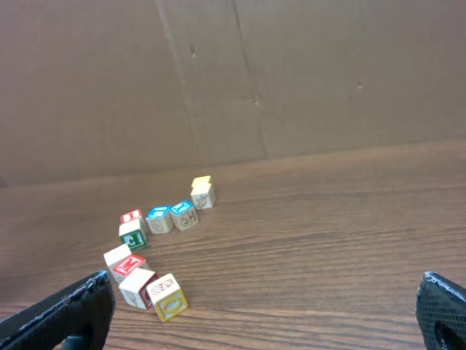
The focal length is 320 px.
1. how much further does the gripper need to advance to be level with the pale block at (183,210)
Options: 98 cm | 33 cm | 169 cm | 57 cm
33 cm
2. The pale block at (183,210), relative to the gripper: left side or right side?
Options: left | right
left
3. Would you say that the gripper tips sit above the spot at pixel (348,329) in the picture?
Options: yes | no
yes
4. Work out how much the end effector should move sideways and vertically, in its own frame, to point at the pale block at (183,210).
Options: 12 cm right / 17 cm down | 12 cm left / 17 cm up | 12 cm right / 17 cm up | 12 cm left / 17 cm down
12 cm left / 17 cm down
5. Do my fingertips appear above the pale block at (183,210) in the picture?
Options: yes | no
no
